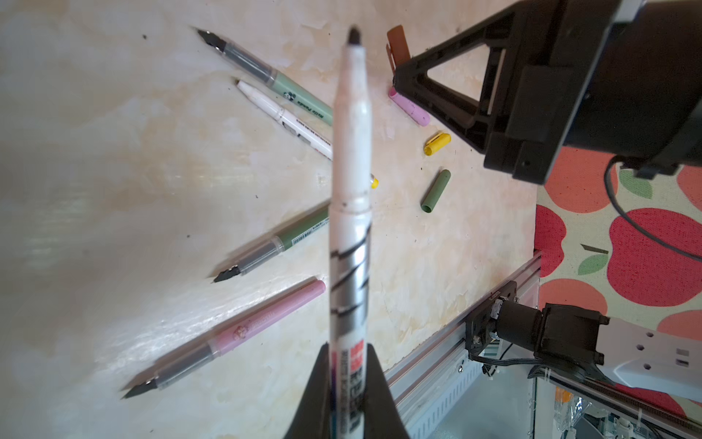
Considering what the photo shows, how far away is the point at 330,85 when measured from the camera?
0.635 feet

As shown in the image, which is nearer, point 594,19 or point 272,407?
point 594,19

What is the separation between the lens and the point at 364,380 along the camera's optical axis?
0.069 metres

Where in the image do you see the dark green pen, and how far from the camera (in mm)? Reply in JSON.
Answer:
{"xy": [297, 237], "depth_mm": 173}

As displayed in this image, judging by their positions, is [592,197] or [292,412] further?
[592,197]

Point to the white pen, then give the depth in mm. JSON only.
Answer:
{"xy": [351, 190], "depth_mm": 52}

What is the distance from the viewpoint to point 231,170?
15.2 cm

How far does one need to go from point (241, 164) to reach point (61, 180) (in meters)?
0.078

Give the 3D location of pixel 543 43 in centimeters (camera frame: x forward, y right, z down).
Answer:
(10.2, 8.2, -6.6)

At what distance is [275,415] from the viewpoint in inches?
7.25

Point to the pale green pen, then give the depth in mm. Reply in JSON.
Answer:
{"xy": [288, 95], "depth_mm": 164}

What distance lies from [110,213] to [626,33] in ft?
0.775

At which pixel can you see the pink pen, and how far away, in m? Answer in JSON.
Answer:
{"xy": [247, 334], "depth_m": 0.156}

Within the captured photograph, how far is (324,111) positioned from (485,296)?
1.332 ft

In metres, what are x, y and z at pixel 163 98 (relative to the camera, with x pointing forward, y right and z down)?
(0.129, -0.096, -0.057)

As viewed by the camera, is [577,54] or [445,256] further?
[445,256]

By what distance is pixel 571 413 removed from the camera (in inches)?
26.12

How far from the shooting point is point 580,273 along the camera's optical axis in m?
0.580

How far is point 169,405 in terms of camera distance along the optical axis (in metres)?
0.140

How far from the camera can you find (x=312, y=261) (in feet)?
0.638
